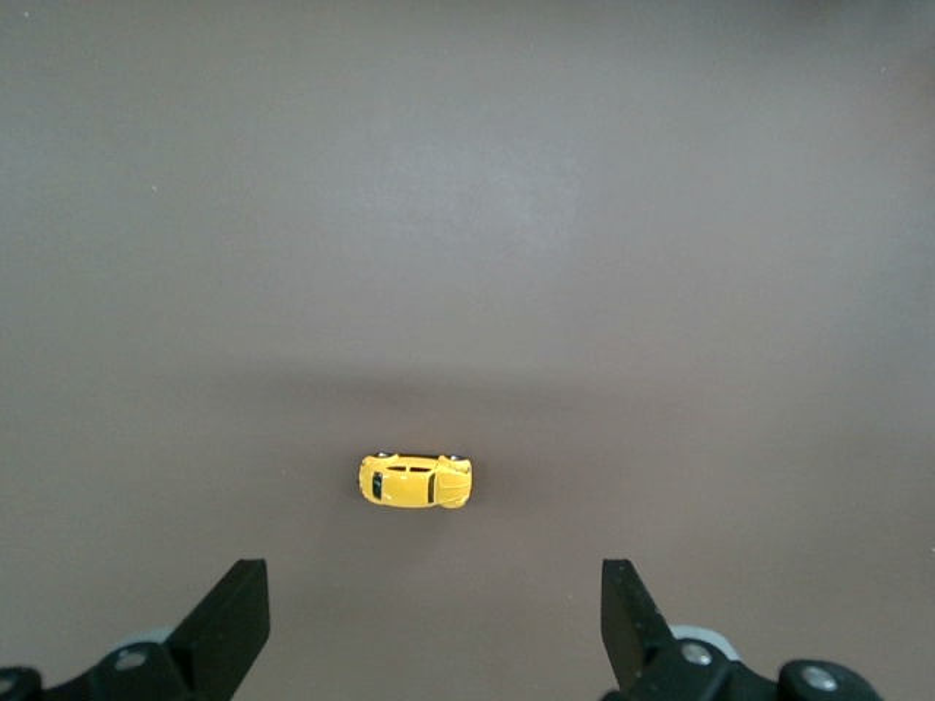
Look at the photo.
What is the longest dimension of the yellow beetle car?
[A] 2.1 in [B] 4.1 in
B
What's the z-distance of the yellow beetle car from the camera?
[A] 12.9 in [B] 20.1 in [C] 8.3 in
B
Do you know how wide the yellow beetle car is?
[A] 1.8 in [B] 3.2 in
A
